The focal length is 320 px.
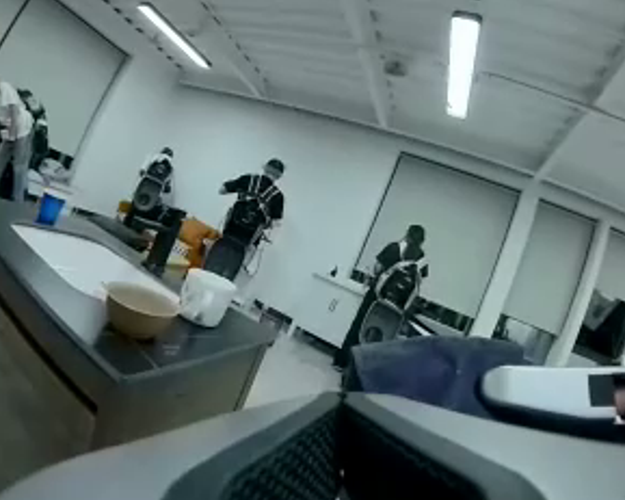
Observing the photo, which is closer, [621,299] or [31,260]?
[31,260]

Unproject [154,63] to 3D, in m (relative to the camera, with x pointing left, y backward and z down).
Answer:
(2.542, -4.490, -2.920)

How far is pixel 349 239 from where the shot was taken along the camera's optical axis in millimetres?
4052

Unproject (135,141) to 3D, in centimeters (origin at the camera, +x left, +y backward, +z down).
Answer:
(291.0, -484.2, -173.6)

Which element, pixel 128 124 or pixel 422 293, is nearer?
pixel 422 293

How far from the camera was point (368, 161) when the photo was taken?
13.436ft

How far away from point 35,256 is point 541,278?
13.956ft

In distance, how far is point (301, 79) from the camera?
392.1cm

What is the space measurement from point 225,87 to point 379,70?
2.810 meters

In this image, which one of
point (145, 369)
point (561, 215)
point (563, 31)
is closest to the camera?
point (145, 369)

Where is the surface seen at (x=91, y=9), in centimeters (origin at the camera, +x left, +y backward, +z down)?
(302.0, -331.4, -317.3)

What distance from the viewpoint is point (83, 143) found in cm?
427.7

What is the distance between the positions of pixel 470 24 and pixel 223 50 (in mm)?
3069

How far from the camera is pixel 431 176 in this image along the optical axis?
3.877m

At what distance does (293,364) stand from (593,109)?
125.63 inches

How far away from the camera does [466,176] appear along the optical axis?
3.734 m

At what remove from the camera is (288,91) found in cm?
434.2

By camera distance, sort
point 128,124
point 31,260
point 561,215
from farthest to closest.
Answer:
1. point 128,124
2. point 561,215
3. point 31,260

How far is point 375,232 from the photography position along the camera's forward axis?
4.035 m

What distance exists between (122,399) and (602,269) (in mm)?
4527

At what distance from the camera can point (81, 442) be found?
14.52 inches

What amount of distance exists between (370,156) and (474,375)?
4.167 meters

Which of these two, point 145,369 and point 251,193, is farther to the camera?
point 251,193
